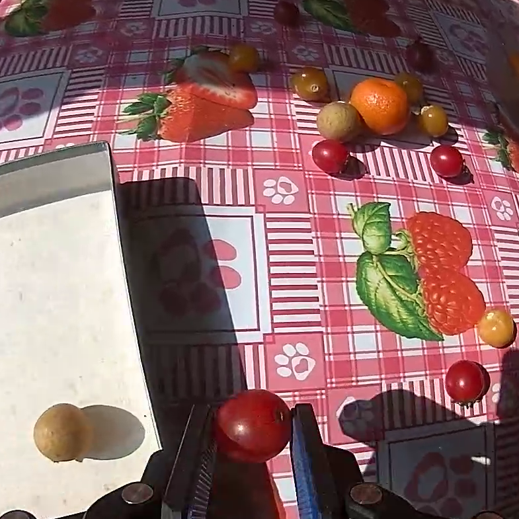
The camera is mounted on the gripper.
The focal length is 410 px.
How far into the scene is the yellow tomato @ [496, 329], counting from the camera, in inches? It's 7.8 in away.
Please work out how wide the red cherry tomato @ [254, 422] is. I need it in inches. roughly 0.8 in
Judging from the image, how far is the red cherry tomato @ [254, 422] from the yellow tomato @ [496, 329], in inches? The distance is about 6.4 in.
